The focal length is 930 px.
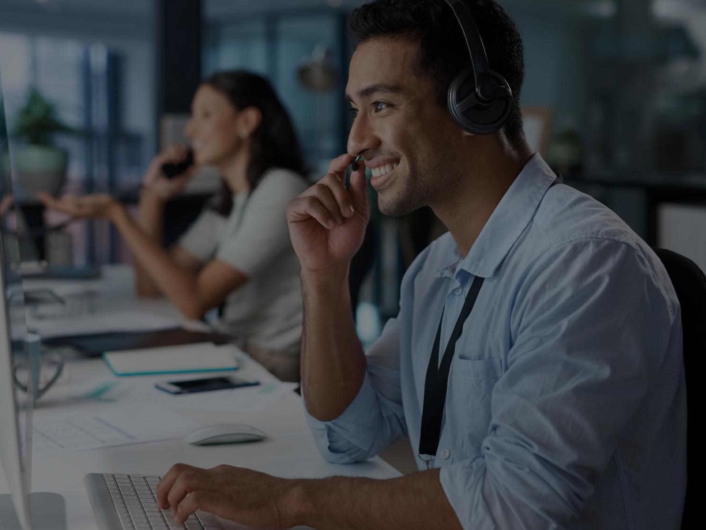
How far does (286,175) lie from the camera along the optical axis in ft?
8.58

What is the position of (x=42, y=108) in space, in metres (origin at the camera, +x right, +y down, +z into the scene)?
(-1.06, -0.53, 3.14)

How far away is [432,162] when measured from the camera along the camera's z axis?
1253 millimetres

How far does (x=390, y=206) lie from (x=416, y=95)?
0.15 meters

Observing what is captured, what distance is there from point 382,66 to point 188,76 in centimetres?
254

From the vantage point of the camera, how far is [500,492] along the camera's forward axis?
38.3 inches

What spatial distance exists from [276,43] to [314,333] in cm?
666

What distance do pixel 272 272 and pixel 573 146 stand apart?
216 cm

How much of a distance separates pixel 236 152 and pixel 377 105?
152 centimetres

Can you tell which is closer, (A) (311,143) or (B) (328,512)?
(B) (328,512)

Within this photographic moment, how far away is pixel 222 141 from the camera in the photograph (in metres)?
2.69

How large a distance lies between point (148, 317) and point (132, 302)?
1.03ft

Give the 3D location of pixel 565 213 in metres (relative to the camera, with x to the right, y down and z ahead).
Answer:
(0.26, -0.06, 1.15)

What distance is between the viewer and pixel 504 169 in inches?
50.3

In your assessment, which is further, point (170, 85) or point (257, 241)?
point (170, 85)

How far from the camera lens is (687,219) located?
11.2 ft

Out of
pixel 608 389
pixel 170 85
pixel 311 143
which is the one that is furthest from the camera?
pixel 311 143

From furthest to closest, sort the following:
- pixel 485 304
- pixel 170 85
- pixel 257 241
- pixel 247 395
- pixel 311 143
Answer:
pixel 311 143 → pixel 170 85 → pixel 257 241 → pixel 247 395 → pixel 485 304

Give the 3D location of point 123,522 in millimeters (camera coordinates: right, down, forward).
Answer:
(-260, 292, 1048)

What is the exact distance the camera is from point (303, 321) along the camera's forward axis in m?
1.43

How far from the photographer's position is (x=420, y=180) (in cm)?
125

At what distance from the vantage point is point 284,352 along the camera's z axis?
2557 millimetres

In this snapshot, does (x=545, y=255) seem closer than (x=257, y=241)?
Yes
